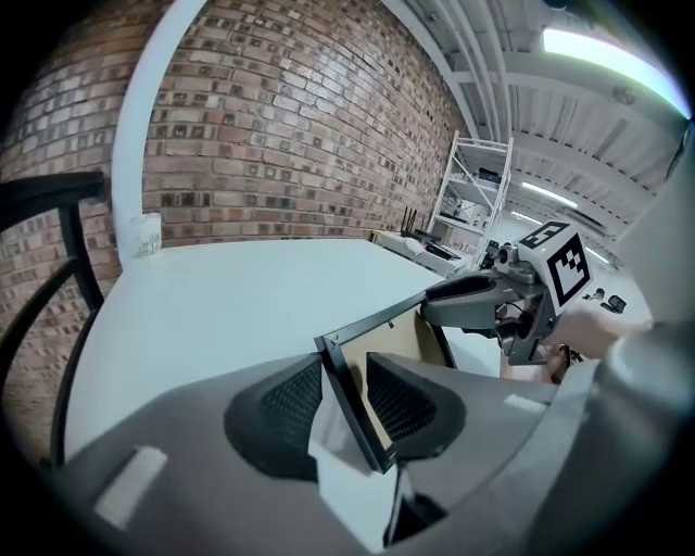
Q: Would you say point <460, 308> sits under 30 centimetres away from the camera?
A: yes
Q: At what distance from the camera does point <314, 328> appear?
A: 20 centimetres
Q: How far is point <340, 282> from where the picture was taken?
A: 33 centimetres
